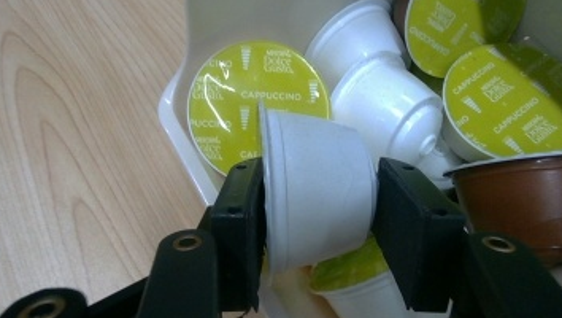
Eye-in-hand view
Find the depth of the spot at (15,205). 0.160 m.
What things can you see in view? I can see white capsules, some with green lids, a brown capsule, a pale container, a wood-grain surface and black gripper fingers.
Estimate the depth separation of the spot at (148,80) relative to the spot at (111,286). 0.053 m.
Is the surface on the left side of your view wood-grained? Yes, it is.
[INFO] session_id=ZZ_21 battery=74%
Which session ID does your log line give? The session ID in the log line is ZZ_21.
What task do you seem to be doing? I seem to be picking a coffee capsule out of, or placing it into, a container of capsules.
